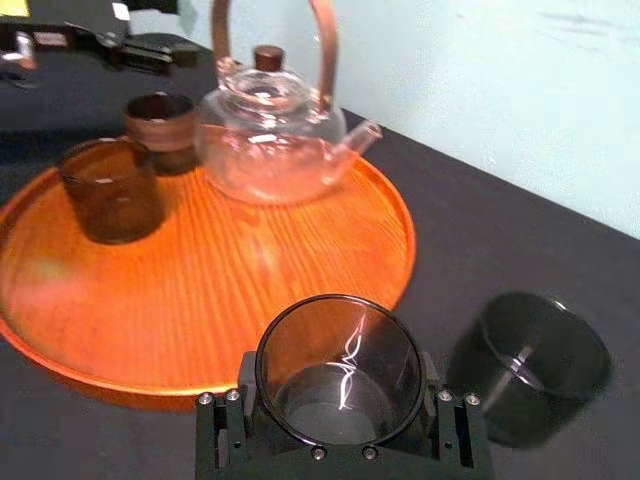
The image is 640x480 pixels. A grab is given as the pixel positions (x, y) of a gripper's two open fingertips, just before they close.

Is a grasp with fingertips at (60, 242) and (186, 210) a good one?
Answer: No

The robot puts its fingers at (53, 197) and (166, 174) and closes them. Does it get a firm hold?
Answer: Yes

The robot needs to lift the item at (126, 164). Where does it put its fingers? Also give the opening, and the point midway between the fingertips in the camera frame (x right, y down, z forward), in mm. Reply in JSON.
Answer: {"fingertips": [[52, 202], [169, 179]], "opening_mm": 87, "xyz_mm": [-166, -45, 314]}

